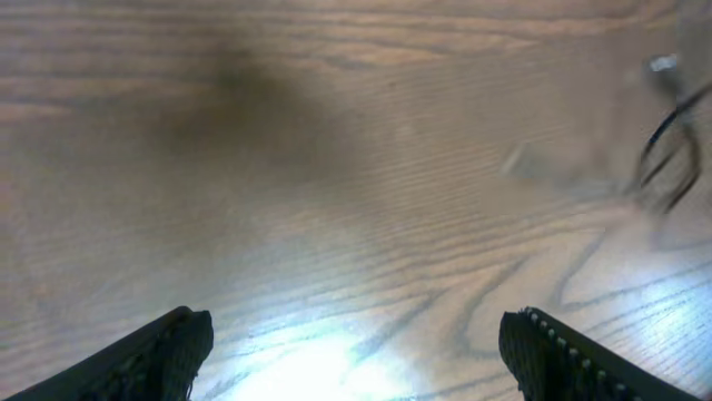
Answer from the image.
Checking: how far is the spot at <585, 296> from my camera right now? Round it. Reply in plain English.
Estimated at 0.31 m.
In terms of distance to the camera, which is greater: the spot at <613, 119> or the spot at <253, 301>? Reply in plain English.
The more distant is the spot at <613, 119>.
Checking: how far is the spot at <437, 225> from my camera right now? Round it. Reply in plain English.
Approximately 0.28 m.
What's the extra depth of the spot at <477, 173> beyond the spot at <564, 336>? Round it. Reply in plain English.
0.22 m behind.
